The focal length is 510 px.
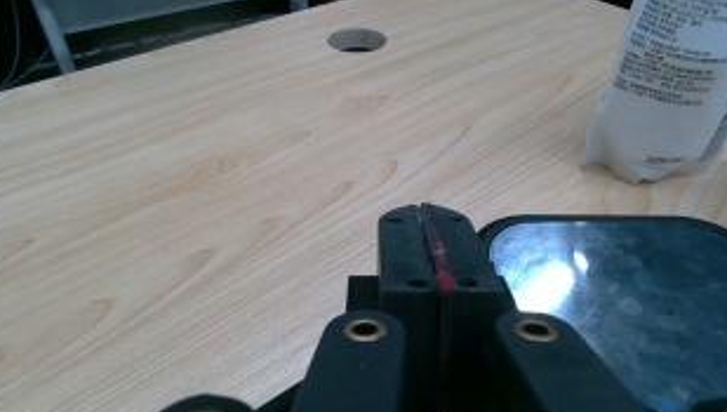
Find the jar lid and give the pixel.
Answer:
[681,302]

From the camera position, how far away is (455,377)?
0.262ft

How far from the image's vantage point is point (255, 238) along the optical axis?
0.831 feet

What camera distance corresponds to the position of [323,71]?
0.388 metres

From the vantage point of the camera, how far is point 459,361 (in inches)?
3.12

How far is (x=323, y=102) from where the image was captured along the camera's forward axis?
354 millimetres

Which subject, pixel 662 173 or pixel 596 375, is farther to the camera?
pixel 662 173

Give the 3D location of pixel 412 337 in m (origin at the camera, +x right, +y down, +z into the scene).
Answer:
(0.008, 0.020, 0.078)

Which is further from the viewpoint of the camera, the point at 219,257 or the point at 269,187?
the point at 269,187

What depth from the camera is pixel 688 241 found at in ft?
0.359

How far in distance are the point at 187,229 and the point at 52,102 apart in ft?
0.579

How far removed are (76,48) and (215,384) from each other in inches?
60.75

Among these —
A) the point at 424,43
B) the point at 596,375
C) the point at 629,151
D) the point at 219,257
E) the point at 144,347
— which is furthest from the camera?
the point at 424,43

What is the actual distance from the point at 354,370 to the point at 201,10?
167.5 cm

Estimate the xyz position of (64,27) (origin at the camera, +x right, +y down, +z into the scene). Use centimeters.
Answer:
(-79.3, -47.5, 137.3)

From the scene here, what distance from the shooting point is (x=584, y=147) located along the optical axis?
29.2 centimetres

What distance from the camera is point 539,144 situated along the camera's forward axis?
318 mm

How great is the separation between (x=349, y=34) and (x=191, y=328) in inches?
12.19
